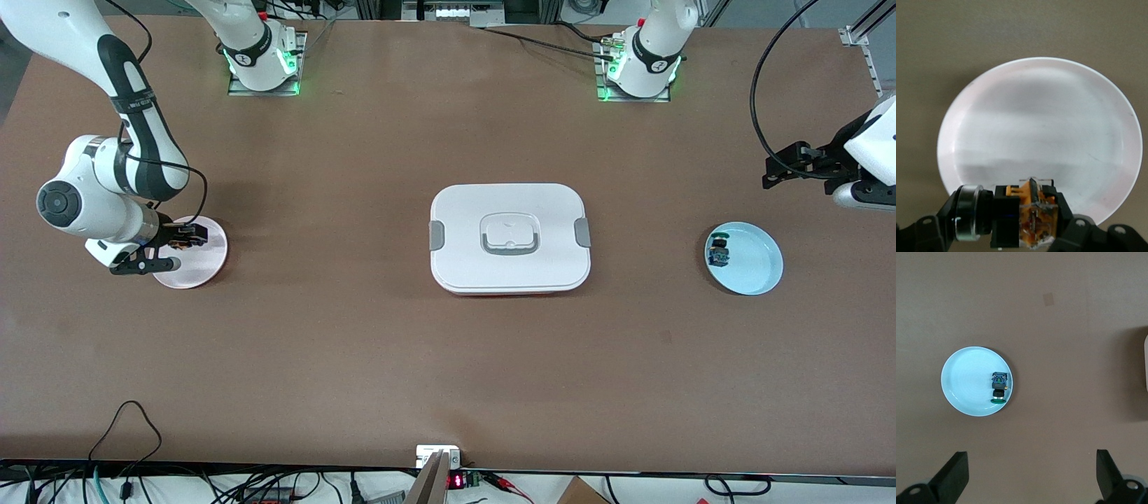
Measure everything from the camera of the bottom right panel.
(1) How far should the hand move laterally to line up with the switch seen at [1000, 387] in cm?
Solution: Looks like 10.8 centimeters to the left.
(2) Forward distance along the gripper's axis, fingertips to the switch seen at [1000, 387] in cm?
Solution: About 38.1 centimeters along the axis.
